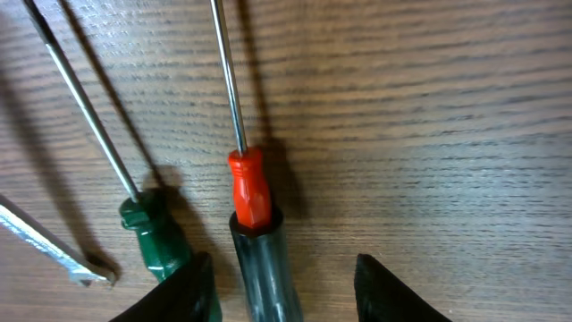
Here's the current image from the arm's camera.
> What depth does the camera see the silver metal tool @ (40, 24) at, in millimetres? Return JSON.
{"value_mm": 76}
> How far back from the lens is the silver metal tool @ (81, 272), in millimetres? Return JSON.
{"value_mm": 127}
